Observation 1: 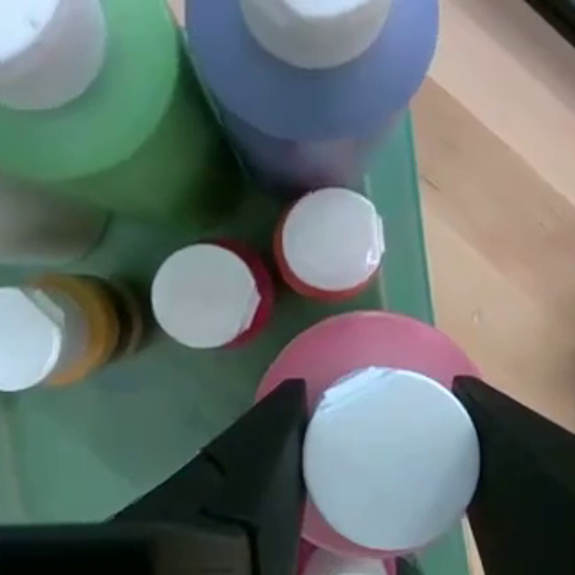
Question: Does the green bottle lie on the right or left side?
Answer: left

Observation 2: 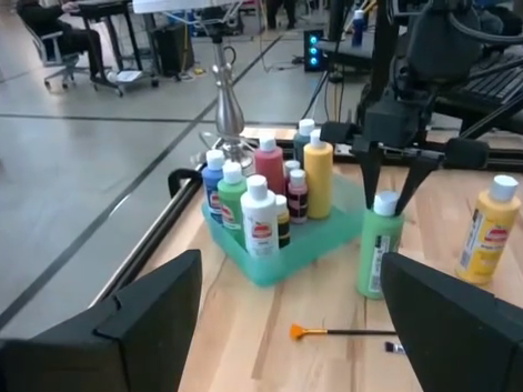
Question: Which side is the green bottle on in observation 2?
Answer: right

